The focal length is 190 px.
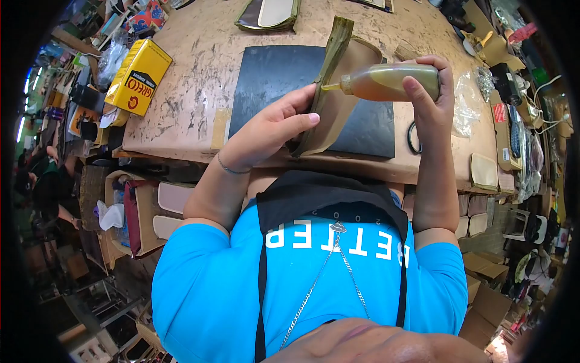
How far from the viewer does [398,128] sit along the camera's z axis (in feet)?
1.389

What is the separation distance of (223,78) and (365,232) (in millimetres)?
508

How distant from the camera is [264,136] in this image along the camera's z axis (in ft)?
0.688

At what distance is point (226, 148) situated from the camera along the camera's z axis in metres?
0.233

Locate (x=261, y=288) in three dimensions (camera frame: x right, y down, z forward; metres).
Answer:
(-0.035, 0.116, 0.170)

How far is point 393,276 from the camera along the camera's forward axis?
0.189 metres

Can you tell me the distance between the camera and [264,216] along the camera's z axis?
0.254 meters

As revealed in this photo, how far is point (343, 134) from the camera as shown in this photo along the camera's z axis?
414 mm

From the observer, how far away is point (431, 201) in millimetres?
254

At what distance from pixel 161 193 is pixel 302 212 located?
27.17 inches

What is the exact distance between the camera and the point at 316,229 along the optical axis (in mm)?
240

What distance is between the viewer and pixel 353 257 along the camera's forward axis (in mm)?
215

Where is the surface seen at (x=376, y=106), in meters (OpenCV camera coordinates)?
(0.202, -0.180, 0.405)

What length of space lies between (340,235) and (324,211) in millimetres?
42

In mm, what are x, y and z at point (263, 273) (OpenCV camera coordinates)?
(-36, 104, 186)
